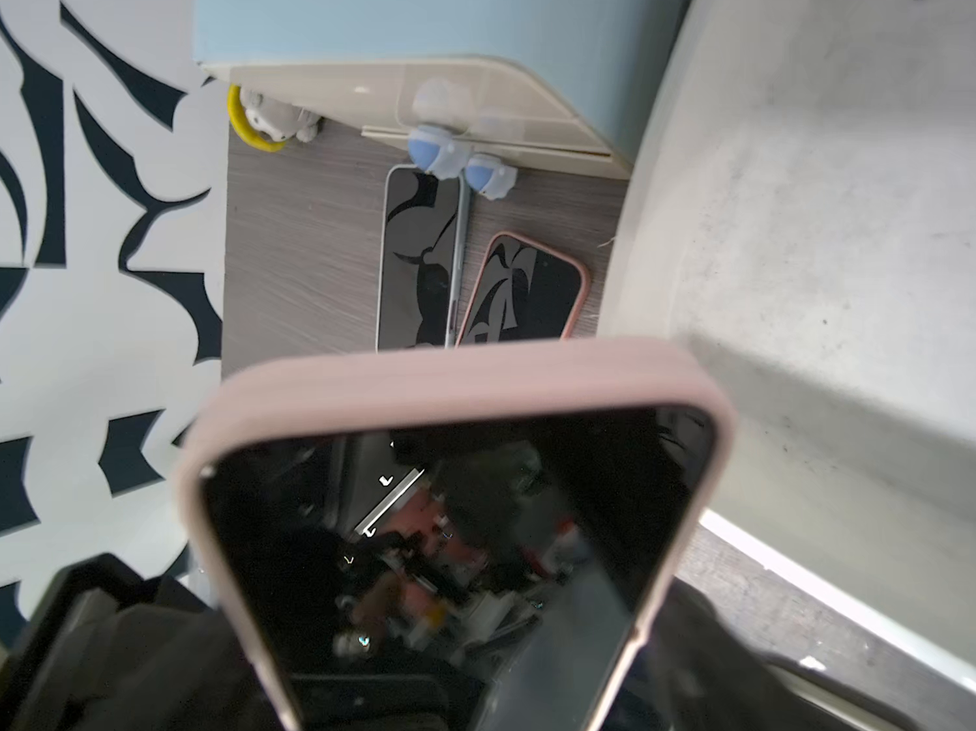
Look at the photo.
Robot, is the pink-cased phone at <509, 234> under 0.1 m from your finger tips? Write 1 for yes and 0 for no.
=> 0
